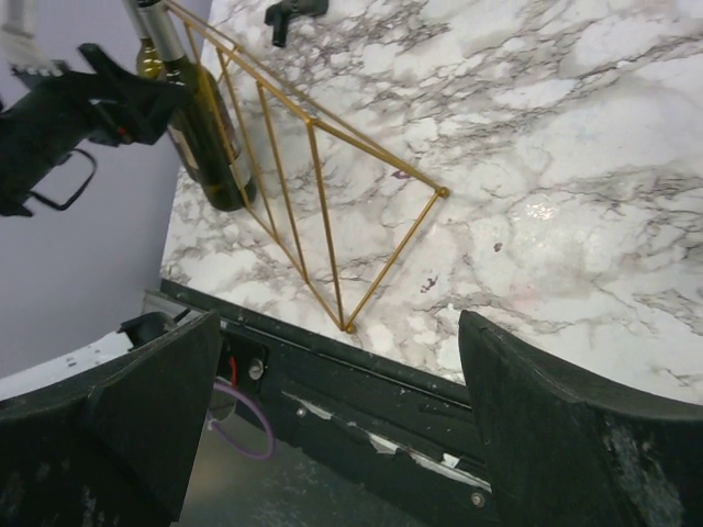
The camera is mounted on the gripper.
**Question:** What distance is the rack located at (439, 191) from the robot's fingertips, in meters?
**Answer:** 0.336

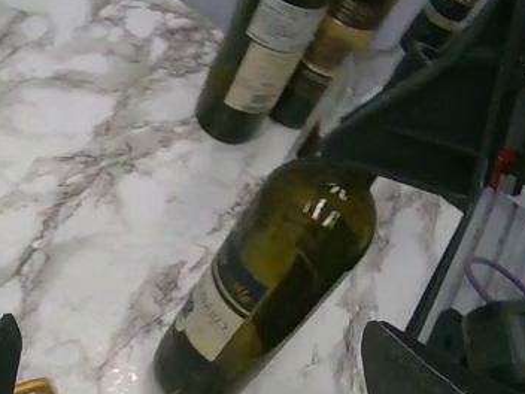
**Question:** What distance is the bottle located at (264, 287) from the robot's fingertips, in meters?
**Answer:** 0.193

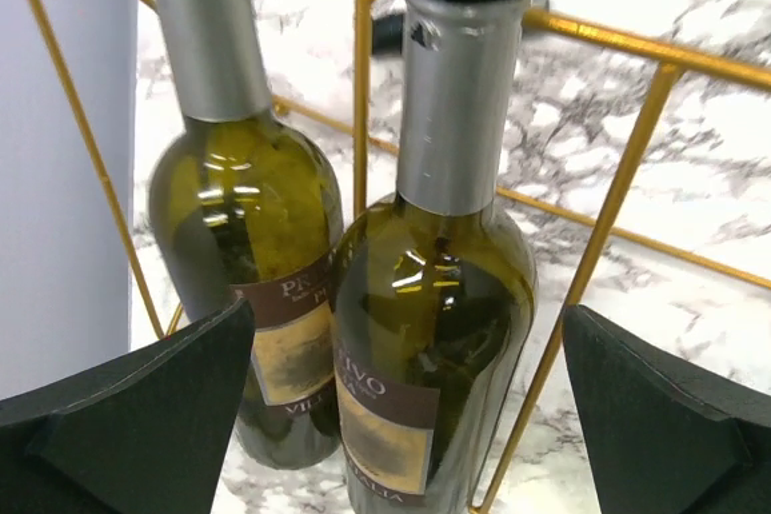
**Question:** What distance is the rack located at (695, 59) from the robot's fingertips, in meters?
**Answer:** 0.097

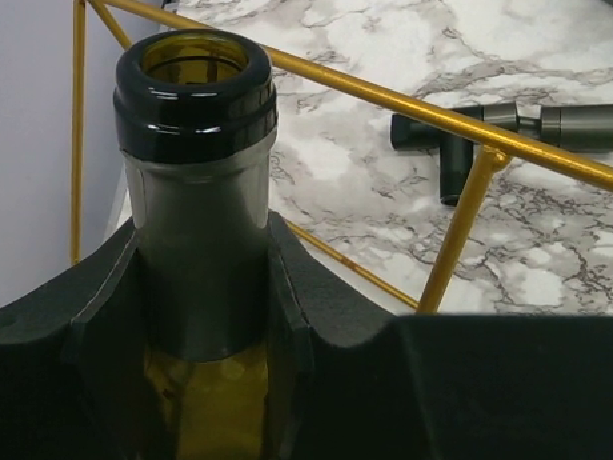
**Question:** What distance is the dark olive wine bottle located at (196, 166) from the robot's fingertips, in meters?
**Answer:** 0.060

